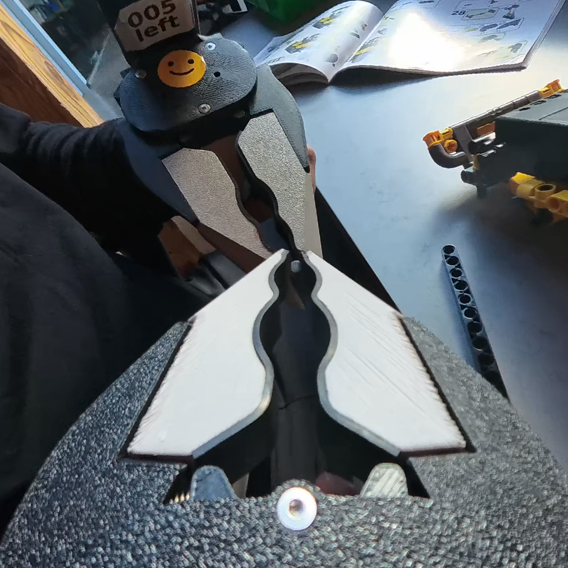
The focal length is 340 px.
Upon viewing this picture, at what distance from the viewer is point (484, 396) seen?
0.236 ft

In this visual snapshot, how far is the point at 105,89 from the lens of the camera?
13.531ft

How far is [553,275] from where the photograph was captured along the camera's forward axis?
0.519 feet

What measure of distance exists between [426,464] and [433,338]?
3.7cm

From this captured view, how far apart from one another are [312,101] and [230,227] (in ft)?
0.864

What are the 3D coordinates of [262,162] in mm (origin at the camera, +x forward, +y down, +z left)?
(174, -61, 10)

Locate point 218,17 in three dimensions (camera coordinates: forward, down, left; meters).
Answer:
(0.679, -0.517, 0.124)

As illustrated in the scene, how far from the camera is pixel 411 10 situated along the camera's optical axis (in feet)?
1.148

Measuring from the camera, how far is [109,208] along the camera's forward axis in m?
0.331

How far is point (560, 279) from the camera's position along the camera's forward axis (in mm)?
156

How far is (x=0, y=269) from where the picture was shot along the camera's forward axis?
0.209m

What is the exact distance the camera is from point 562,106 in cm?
14.6

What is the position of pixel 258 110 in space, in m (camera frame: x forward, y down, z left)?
(0.184, -0.092, 0.013)

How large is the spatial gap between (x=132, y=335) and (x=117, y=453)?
192 millimetres

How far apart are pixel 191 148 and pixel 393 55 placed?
24.9 cm

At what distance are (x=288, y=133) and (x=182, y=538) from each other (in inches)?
6.83

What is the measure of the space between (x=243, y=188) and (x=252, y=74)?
0.200ft

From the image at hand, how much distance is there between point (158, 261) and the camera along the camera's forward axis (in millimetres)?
417
